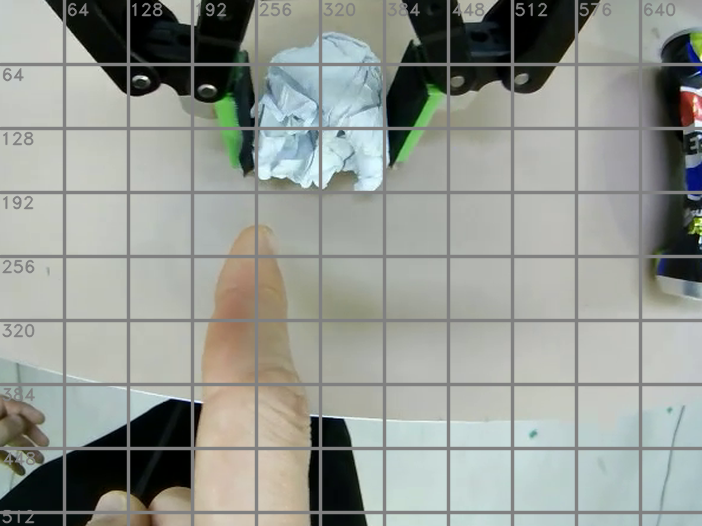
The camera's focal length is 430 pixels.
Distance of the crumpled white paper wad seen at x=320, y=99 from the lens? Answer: 13.1 cm
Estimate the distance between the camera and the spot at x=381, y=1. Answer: 15.2 cm
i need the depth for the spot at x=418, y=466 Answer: 106.4 cm
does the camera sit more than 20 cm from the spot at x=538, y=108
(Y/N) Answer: N
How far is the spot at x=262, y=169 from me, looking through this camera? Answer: 14.5 cm
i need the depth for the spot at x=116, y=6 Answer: 7.4 cm
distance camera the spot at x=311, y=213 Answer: 15.5 cm
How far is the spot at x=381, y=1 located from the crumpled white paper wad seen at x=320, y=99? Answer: 6.1 cm
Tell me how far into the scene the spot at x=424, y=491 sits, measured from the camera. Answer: 106.8 cm
